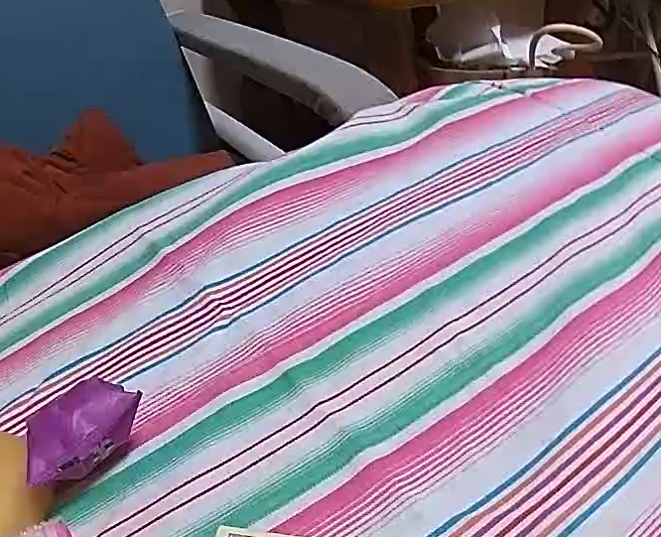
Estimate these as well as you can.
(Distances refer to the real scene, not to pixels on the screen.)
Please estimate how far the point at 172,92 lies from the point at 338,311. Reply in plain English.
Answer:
roughly 70.5 cm
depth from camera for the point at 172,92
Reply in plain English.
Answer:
Around 91.7 cm.
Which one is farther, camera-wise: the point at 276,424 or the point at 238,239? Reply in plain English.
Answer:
Probably the point at 238,239.
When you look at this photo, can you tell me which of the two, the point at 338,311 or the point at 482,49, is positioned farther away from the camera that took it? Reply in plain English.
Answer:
The more distant is the point at 482,49.
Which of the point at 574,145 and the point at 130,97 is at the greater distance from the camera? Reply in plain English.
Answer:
The point at 130,97, I'd say.
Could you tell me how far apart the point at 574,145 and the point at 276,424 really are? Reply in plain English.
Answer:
Approximately 33.3 cm.
